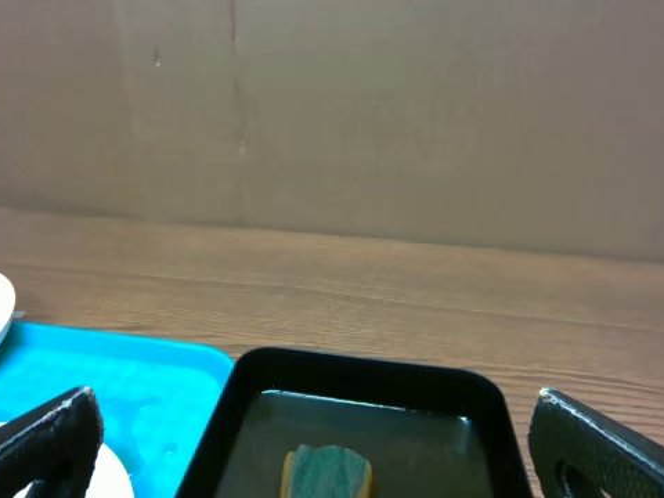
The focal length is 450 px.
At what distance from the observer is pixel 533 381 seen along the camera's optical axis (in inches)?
15.21

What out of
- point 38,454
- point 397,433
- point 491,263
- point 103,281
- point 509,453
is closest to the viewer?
point 38,454

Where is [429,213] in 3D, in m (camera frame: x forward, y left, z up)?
(0.620, -0.133, 0.048)

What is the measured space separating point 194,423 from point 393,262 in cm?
33.1

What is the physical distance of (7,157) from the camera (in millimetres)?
641

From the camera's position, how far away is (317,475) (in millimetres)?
254

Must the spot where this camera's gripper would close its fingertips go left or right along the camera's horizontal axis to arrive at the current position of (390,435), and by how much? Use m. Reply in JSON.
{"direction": "right", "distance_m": 0.045}

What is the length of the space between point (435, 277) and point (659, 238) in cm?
31.7

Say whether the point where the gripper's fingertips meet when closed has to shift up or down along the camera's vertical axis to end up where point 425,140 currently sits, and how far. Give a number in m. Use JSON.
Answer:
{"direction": "up", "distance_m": 0.172}

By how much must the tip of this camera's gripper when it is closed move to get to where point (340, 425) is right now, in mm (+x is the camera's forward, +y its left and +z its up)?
(228, -11, -92)

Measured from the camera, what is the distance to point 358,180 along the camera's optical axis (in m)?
0.607

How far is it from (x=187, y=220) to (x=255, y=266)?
0.177 m

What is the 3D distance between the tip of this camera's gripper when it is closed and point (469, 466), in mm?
249

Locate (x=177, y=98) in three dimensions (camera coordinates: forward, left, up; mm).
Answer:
(578, 202, 197)

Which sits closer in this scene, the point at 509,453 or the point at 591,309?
the point at 509,453

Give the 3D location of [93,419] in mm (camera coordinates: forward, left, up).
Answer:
(91, 50, -36)

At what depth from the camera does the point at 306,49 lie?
537mm

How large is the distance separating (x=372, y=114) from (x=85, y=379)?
1.406 ft

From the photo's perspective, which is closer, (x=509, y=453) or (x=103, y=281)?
(x=509, y=453)

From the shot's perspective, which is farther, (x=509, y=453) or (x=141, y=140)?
(x=141, y=140)

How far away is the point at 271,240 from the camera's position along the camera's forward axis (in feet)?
2.026

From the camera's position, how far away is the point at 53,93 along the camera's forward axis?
1.932 ft

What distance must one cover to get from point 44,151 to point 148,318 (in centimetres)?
37.1

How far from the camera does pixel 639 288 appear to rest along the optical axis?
0.549 m

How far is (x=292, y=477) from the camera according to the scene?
254mm

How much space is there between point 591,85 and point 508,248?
22.3 cm

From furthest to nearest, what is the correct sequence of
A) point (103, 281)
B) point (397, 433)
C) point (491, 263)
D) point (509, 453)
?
point (491, 263), point (103, 281), point (397, 433), point (509, 453)
